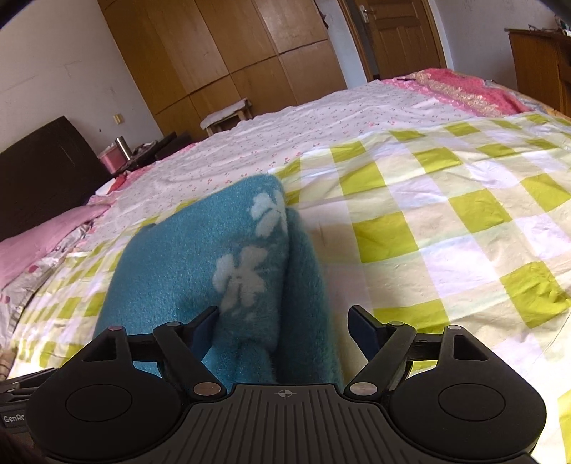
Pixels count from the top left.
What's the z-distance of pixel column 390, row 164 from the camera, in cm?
32.4 centimeters
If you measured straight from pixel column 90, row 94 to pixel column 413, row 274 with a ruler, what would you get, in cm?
224.3 centimeters
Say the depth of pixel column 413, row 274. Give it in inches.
8.0 inches
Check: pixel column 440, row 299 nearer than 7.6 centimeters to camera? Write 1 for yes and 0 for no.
0
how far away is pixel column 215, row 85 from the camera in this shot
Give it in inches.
72.7 inches
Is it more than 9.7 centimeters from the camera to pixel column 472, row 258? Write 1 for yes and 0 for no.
1
